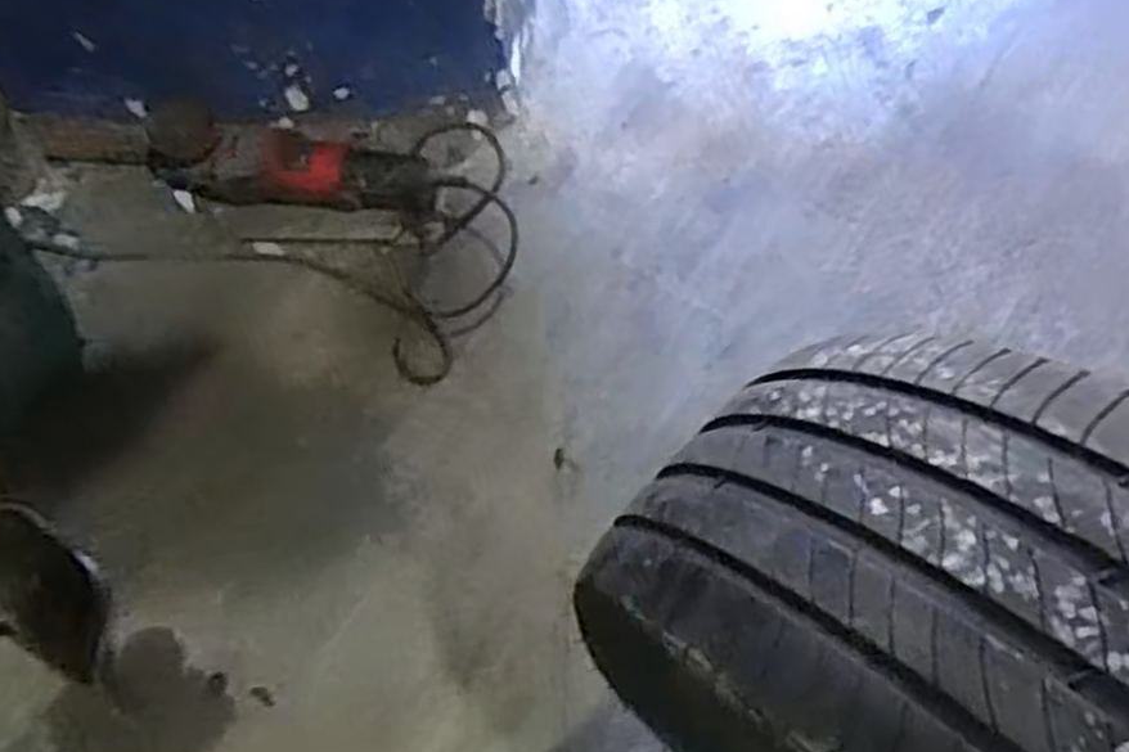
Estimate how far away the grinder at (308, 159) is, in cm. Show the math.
Edge pixels: (147, 141), (436, 206)
Actual size: about 30.9 cm
Apparent size = sqrt((436 - 147)^2 + (206 - 141)^2) = 296 px
Focal length: about 1030 px
Distance = focal length * actual size / apparent size = 1030 * 30.9 / 296 = 107.5 cm
